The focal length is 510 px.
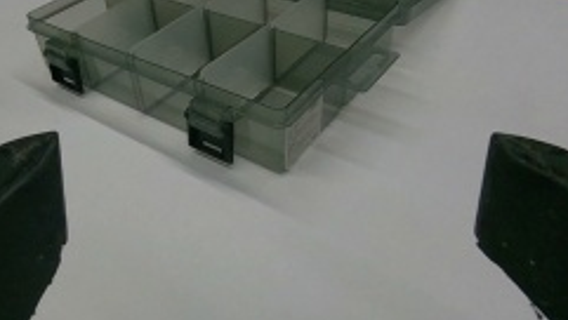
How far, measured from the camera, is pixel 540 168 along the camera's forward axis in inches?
3.33

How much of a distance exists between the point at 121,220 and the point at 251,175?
6.6 centimetres

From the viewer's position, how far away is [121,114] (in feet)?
0.96

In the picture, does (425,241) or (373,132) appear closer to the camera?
(425,241)

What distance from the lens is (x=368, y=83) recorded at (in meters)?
0.26

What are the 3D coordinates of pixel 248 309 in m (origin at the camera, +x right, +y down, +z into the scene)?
(-0.014, 0.058, 0.202)

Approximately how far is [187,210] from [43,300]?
2.83 inches

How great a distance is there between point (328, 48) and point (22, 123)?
18.2 cm

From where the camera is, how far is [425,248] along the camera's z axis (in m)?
0.23

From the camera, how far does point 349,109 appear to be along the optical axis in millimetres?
296

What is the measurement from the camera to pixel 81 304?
0.658ft

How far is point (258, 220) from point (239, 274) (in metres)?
0.03

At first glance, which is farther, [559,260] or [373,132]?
[373,132]

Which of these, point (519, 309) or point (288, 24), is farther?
point (288, 24)

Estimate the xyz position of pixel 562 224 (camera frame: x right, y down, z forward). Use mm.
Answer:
(40, 9, 80)

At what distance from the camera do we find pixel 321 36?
34.0cm

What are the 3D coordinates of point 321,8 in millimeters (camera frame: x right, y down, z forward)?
(23, -97, 326)

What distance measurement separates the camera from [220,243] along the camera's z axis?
225mm

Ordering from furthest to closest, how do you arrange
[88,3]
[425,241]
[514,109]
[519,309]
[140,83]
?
[88,3]
[514,109]
[140,83]
[425,241]
[519,309]

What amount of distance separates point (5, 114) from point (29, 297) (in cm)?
26.0

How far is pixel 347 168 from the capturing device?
261 mm

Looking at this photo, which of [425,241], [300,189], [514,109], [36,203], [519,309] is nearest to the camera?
[36,203]
